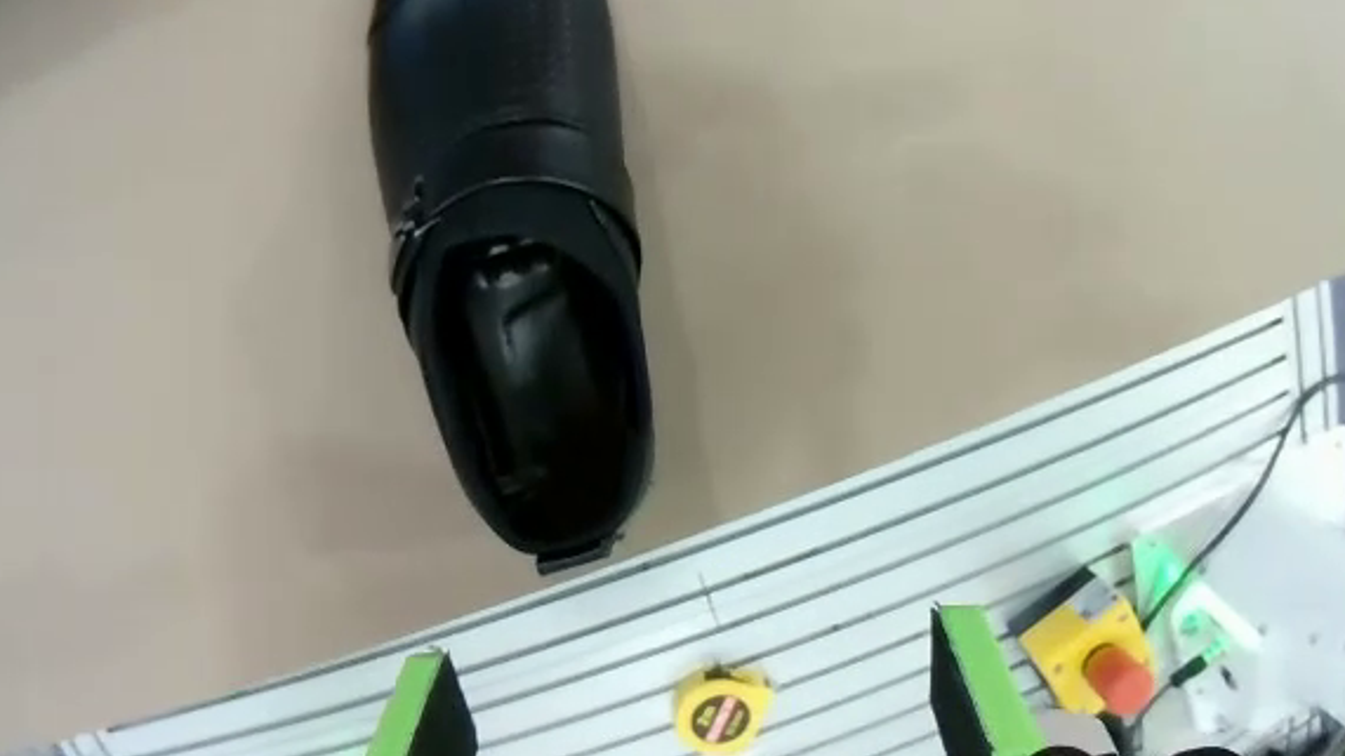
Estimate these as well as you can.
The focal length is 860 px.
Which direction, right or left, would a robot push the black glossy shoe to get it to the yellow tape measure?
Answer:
Right
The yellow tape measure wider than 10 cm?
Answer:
No
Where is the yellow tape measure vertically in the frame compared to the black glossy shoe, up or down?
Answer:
Down
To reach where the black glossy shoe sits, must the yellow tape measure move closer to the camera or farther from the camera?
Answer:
Closer
